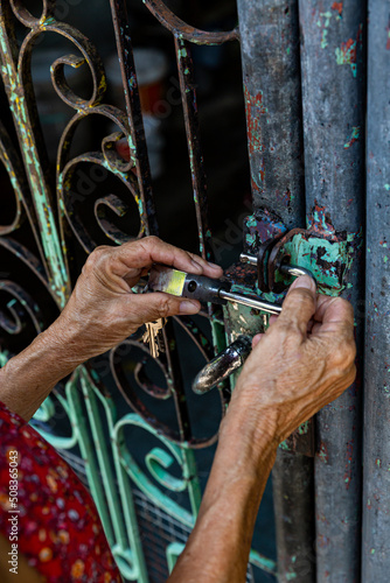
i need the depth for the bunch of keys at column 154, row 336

609mm

